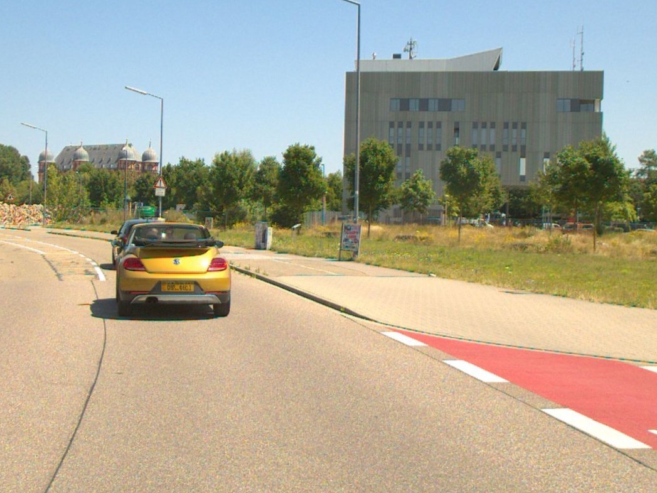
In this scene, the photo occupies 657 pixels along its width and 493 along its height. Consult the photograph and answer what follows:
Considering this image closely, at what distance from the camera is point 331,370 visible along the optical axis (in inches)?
421

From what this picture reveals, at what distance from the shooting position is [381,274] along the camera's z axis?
88.6 ft

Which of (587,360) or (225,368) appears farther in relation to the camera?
(587,360)

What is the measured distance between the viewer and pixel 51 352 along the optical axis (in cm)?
1175

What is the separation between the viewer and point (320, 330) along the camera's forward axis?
47.8 ft

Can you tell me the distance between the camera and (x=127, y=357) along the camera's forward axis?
11.4m

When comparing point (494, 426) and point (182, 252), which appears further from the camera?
point (182, 252)

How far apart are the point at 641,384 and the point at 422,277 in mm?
15212

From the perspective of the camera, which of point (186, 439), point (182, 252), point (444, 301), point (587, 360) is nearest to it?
point (186, 439)

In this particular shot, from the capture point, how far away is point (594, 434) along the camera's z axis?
7777mm

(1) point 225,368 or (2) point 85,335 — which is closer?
(1) point 225,368

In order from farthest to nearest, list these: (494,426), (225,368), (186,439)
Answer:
(225,368) > (494,426) > (186,439)

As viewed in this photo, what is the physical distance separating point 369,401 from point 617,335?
612 cm

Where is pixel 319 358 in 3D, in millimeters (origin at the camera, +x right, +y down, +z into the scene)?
(-107, 1215, 11627)

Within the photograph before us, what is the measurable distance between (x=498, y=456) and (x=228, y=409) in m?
2.52

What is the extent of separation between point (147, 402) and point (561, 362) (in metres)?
5.13

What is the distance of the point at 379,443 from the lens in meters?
7.19

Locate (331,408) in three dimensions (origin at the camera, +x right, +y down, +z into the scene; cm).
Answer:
(2, 130, 863)

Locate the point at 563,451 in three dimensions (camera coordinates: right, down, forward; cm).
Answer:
(159, 133, 709)

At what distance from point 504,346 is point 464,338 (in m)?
0.99

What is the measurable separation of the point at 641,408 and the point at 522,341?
4598 millimetres

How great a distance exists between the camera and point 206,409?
8358 mm

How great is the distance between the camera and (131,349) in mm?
12039
